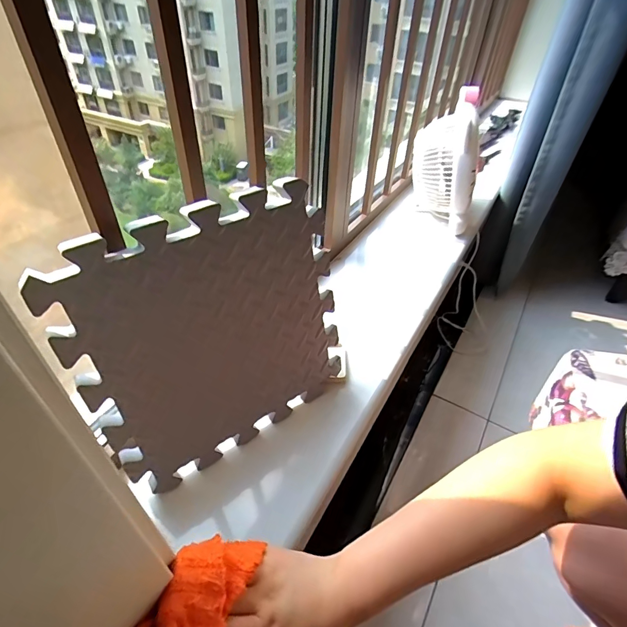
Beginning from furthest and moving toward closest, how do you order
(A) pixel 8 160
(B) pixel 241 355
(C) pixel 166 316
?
1. (A) pixel 8 160
2. (B) pixel 241 355
3. (C) pixel 166 316

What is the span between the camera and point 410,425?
967mm

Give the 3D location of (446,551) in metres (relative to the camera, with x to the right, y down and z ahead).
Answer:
(0.108, 0.194, 0.319)

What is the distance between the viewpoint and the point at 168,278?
1.250 ft

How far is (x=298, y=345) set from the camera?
1.673ft

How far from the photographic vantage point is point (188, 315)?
1.338 feet

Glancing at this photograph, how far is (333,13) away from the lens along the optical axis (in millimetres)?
611

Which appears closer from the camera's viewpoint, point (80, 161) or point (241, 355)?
point (80, 161)

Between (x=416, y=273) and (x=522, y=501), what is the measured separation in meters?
0.932

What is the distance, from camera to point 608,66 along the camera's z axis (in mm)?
941

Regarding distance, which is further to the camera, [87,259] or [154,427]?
[154,427]

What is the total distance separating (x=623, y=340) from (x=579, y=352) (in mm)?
683

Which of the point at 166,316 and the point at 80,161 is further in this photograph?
the point at 166,316

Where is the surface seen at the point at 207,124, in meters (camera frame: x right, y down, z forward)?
(-0.144, -0.258, 0.533)

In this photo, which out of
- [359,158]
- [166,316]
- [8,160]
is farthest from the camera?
[359,158]

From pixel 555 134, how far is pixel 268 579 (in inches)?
50.06

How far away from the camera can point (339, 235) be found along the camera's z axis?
85.4 centimetres

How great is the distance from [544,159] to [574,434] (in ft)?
3.570

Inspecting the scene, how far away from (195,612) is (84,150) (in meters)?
0.345

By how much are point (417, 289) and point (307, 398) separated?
733mm

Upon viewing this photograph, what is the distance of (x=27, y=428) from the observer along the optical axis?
0.440 ft

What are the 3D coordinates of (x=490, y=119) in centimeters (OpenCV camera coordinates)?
(87.8, -95.9, 194.2)

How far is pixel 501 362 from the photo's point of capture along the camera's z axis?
114.6 cm
